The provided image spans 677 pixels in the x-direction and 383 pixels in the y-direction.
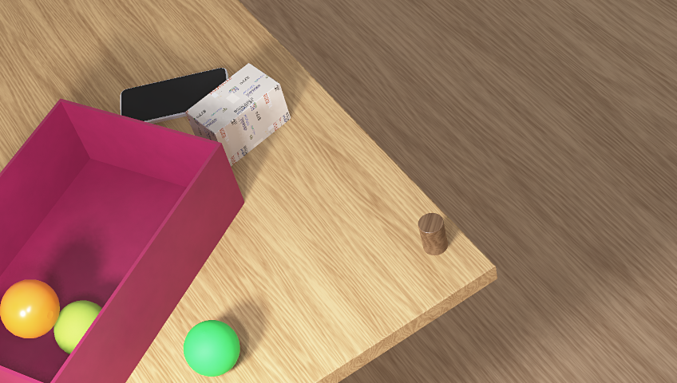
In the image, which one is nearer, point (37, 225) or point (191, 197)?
point (191, 197)

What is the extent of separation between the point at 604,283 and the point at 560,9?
73.9cm

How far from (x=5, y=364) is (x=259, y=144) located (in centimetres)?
44.5

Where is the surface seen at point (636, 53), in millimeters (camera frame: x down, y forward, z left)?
(-289, 2646, -625)

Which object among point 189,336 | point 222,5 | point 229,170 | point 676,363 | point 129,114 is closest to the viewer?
point 189,336

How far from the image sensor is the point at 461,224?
244.6 centimetres

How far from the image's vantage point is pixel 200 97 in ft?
5.93

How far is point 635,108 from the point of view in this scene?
2552mm

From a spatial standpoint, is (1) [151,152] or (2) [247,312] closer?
(2) [247,312]

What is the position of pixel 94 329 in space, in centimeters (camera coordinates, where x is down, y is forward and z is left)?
(15.8, 144.0, 27.8)

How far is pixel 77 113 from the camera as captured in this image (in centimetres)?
169.3

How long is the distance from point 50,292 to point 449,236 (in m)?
0.49

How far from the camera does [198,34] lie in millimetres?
1907

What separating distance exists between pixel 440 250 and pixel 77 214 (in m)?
0.51

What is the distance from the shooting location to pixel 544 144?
2.54 m

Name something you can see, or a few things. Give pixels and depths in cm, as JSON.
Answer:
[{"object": "cylinder", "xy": [433, 234], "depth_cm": 152.6}, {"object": "box", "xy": [240, 112], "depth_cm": 168.2}]

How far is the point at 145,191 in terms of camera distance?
5.634 feet

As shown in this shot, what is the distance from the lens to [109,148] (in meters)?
1.73
